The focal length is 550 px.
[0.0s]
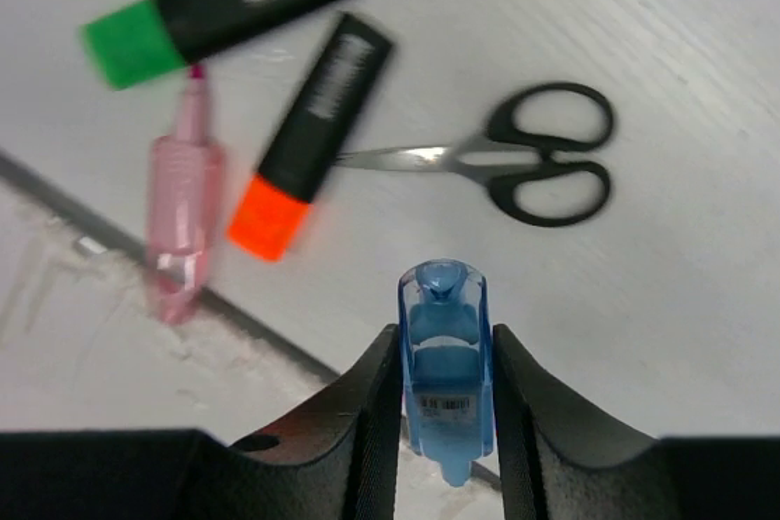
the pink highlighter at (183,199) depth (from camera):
22.9 centimetres
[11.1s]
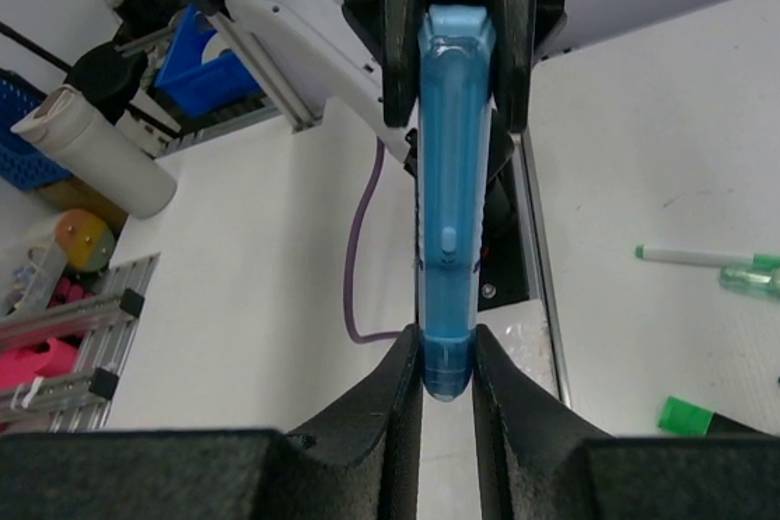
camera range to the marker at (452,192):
10.3 centimetres
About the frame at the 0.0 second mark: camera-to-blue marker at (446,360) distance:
12.8 centimetres
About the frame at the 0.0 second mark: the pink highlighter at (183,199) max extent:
11.2 centimetres
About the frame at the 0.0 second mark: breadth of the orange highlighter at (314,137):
2.4 centimetres
